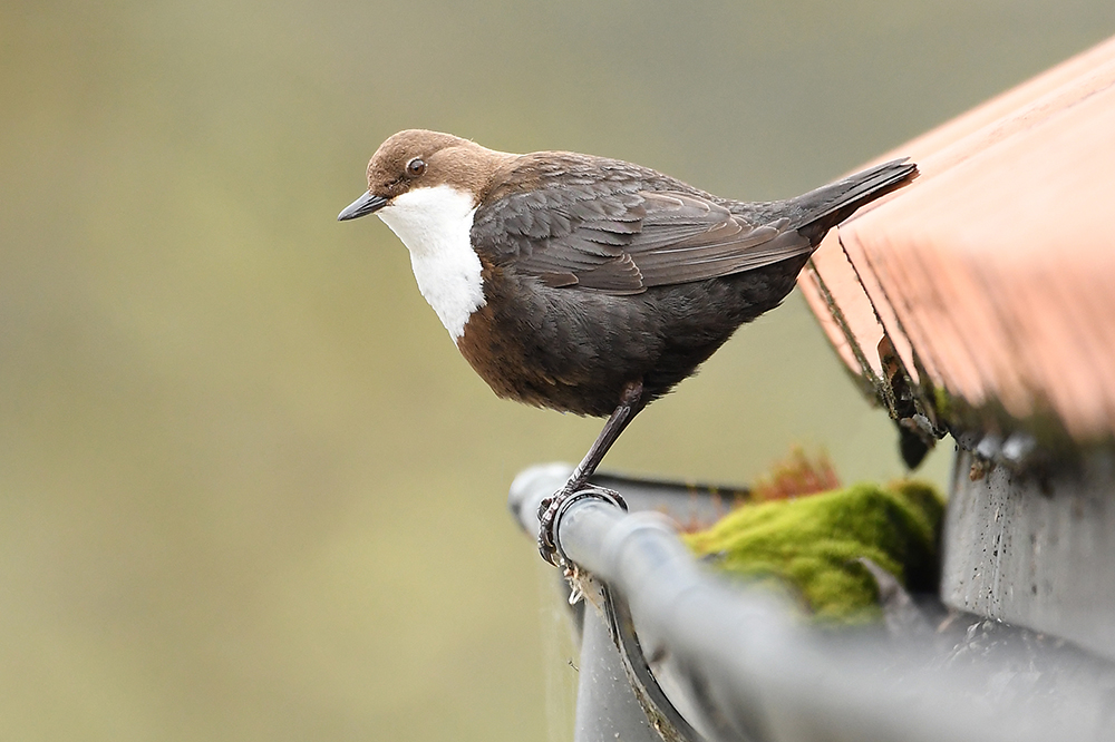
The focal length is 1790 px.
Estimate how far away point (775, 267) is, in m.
0.563
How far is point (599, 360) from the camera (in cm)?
57.9
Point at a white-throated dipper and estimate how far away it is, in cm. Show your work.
Location: (591, 267)
Opposite edges: (341, 218), (792, 281)
Apparent span = √((792 - 341)² + (281 - 218)²) = 455 px
Physical span ≈ 15.0 cm
Depth = focal length · physical span / apparent span = 1790 · 15.0 / 455 = 59.0 cm
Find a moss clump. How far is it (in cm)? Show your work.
Location: (833, 544)
Opposite edges: (695, 550), (938, 539)
Apparent span = √((938 - 695)² + (550 - 539)²) = 243 px
Physical span ≈ 6.7 cm
Depth = focal length · physical span / apparent span = 1790 · 6.7 / 243 = 49.4 cm
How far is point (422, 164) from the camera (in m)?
0.644
